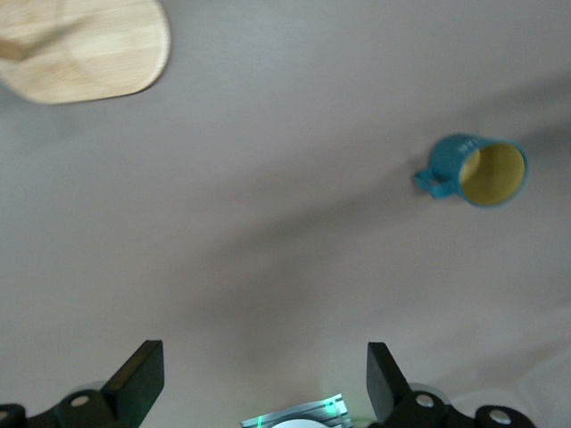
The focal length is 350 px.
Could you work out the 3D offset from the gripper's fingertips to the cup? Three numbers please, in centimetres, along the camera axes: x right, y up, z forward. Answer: (26.8, 12.8, 30.5)
